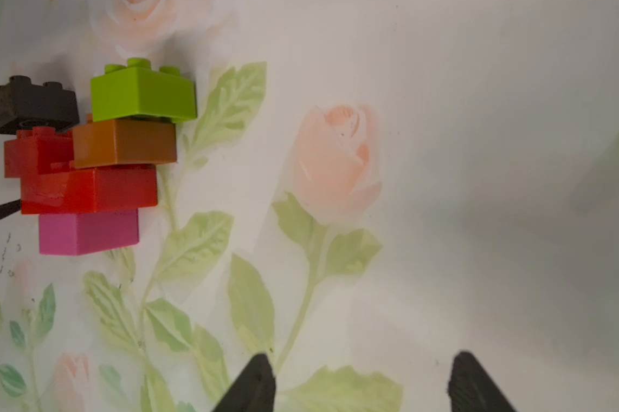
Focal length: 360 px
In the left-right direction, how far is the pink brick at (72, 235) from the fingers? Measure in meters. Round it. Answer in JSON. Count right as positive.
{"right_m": -0.15}
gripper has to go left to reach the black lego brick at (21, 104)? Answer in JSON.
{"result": true}
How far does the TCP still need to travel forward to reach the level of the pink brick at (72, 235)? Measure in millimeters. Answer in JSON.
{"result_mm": 86}
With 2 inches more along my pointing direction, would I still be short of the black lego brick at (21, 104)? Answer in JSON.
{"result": true}
